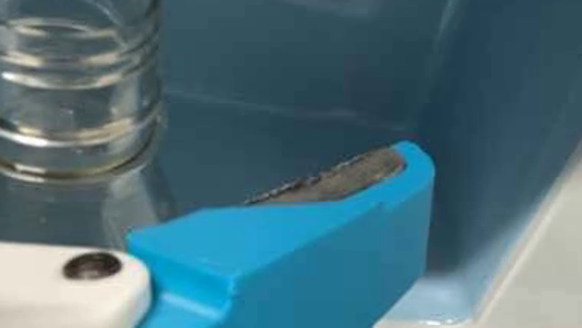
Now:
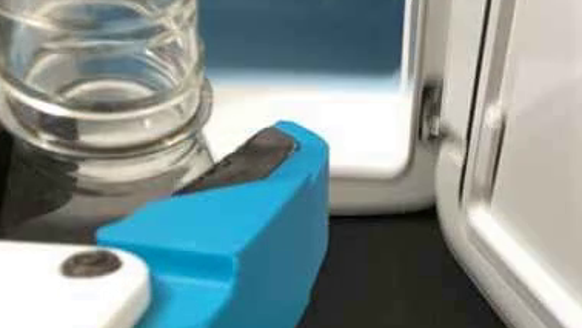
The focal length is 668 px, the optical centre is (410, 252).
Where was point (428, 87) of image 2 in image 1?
out of view
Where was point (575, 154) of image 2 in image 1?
out of view
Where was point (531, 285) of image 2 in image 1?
out of view
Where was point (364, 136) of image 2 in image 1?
out of view
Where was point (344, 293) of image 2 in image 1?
out of view
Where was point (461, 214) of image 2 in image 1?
out of view
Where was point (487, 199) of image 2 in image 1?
out of view
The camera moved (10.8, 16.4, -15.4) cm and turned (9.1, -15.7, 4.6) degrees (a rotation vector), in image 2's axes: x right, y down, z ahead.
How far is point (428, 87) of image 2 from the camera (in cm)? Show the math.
In image 1: out of view, so can't triangulate
Depth ≈ 32.1 cm
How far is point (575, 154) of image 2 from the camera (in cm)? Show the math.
In image 1: out of view, so can't triangulate
Depth ≈ 24.2 cm
